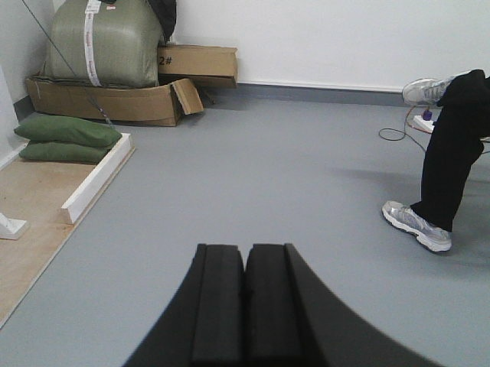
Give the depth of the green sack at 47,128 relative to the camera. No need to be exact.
about 1.9 m
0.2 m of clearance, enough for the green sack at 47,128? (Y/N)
Y
